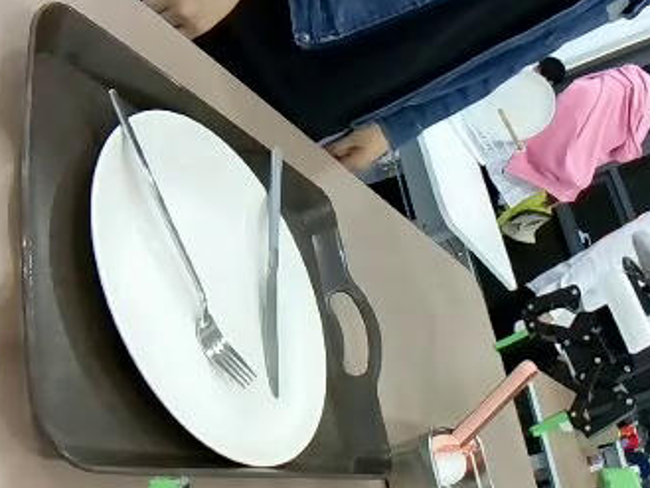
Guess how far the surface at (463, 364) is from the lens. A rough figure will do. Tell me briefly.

That's 104 cm.

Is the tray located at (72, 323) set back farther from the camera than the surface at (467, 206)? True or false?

False.

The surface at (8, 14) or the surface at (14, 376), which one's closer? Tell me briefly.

Looks like the surface at (14, 376).

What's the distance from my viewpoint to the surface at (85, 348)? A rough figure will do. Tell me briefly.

Depth: 37 cm.

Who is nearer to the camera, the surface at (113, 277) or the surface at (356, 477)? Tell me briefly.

The surface at (113, 277) is closer to the camera.

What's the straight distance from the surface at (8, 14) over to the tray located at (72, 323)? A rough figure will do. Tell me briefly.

Somewhere around 20 cm.

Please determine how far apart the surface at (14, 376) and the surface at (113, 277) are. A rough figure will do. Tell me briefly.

It's about 9 cm.

